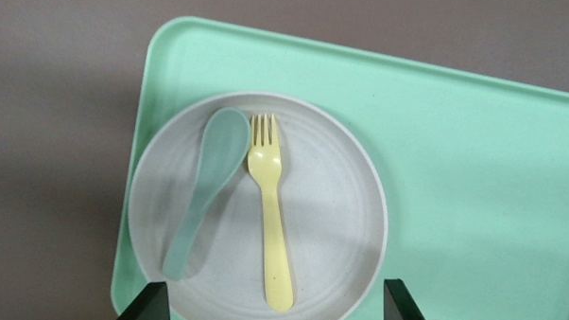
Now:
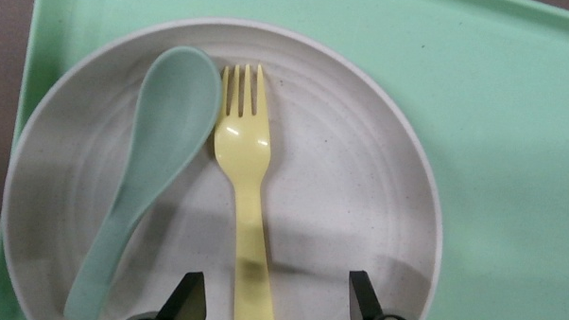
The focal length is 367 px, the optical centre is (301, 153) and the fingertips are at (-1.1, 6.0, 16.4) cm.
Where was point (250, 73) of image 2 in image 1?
[267, 119]
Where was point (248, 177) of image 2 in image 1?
[268, 182]
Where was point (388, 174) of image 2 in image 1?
[356, 177]
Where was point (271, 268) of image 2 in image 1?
[286, 239]
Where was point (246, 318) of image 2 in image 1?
[271, 271]
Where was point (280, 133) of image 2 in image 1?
[287, 153]
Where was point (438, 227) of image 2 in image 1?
[384, 213]
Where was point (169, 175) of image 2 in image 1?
[222, 183]
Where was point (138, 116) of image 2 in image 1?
[203, 149]
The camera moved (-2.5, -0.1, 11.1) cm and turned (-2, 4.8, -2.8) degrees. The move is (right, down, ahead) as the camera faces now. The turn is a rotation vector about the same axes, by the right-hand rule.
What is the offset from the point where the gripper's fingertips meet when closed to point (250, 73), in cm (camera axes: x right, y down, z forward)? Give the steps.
Match in image 1: (267, 119)
Lens distortion: small
With the camera's turn undone = (267, 119) rotated by (2, -4.8, 2.8) degrees = (238, 103)
Shift in y = 103 − 73 = 30 px
Pixels from centre = 103 − 153 = -50 px
Depth = (focal length × move down − pixels from centre × move ahead) ÷ shift = (367 × (-0.1) − (-50) × 11.1) ÷ 30 = (-36.7 − (-555)) ÷ 30 = 518.3 ÷ 30 = 17.3 cm
Right of the camera = (x − centre x) × depth ÷ focal length = (250 − 301) × 17.3 ÷ 367 = -2.4 cm
Down from the camera = (y − centre y) × depth ÷ focal length = (73 − 153) × 17.3 ÷ 367 = -3.8 cm
From the fingertips = (right, down, depth) − fingertips = (-2.4, -3.8, 17.3) − (-1.1, 6.0, 16.4) = (-1.3, -9.8, 0.9) cm
Between the fingers? no
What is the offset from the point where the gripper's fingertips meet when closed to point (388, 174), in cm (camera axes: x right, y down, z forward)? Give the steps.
Match in image 1: (356, 177)
Lens distortion: small
With the camera's turn undone = (356, 177) rotated by (2, -4.8, 2.8) degrees = (324, 166)
Shift in x = 324 − 388 = -64 px
Pixels from centre = 324 − 301 = 23 px
Depth = (focal length × move right − pixels from centre × move ahead) ÷ shift = (367 × (-2.5) − 23 × 11.1) ÷ (-64) = (-917.5 − 255.3) ÷ (-64) = -1172.8 ÷ (-64) = 18.3 cm
Right of the camera = (x − centre x) × depth ÷ focal length = (388 − 301) × 18.3 ÷ 367 = 4.3 cm
Down from the camera = (y − centre y) × depth ÷ focal length = (174 − 153) × 18.3 ÷ 367 = 1.0 cm
From the fingertips = (right, down, depth) − fingertips = (4.3, 1.0, 18.3) − (-1.1, 6.0, 16.4) = (5.4, -5.0, 1.9) cm
Between the fingers? no
